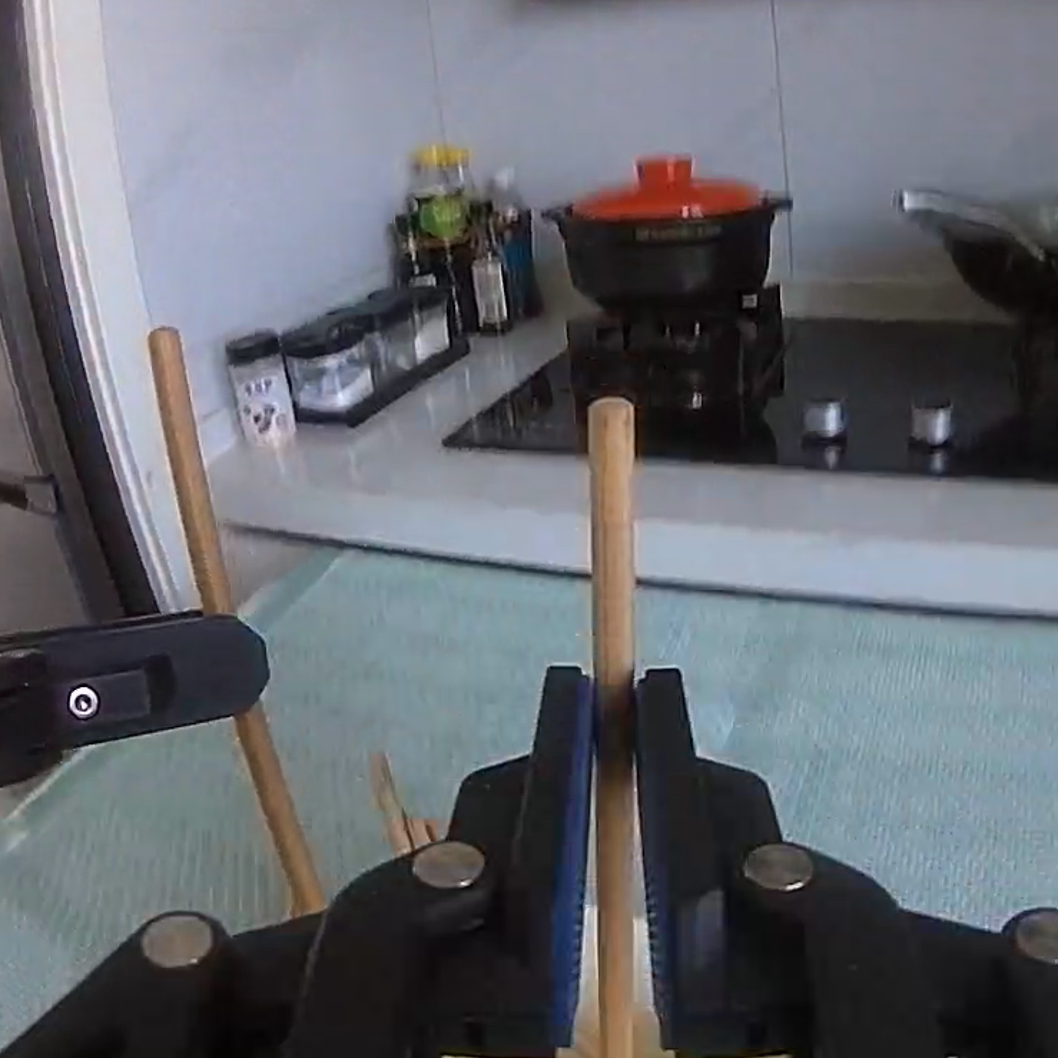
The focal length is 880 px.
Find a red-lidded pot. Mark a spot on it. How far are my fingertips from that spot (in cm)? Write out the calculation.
Where the fingertips would meet: pixel (615, 700), depth ≈ 12.9 cm
Red-lidded pot: pixel (673, 239), depth ≈ 77.4 cm
Ahead = object depth − fingertip depth = 77.4 − 12.9 = 64.5 cm
Right of the fingertips ≈ 5.8 cm
Down from the fingertips ≈ -23.2 cm
Distance = √(ahead² + right² + down²) = √(64.5² + 5.8² + (-23.2)²) = 68.8 cm
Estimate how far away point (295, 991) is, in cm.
6.6
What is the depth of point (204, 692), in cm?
14.0
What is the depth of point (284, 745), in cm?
50.6
